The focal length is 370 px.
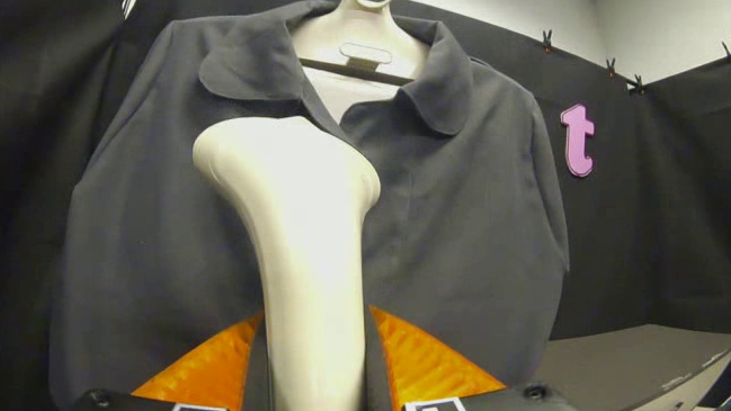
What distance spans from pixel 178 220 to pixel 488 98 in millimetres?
309

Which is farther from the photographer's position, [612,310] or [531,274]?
[612,310]

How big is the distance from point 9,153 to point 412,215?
0.781 m

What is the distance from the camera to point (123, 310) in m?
0.214

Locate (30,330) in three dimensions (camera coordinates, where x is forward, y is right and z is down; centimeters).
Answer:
(53.1, -73.3, 37.4)

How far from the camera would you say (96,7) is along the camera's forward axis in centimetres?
67.5

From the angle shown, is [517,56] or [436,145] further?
[517,56]

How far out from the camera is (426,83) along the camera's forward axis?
0.291 m

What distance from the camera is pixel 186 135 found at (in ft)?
0.835

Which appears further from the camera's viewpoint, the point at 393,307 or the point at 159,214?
the point at 393,307

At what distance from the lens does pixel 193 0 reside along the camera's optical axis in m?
0.895

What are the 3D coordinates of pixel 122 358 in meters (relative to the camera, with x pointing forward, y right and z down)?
(0.206, -0.170, 0.138)

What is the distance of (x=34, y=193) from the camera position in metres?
0.580

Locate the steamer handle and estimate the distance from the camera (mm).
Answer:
(309,325), 110 mm

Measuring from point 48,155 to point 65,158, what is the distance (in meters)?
0.061

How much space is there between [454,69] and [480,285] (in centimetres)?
22.2

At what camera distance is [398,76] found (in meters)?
0.319

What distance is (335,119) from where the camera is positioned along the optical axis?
0.283 m
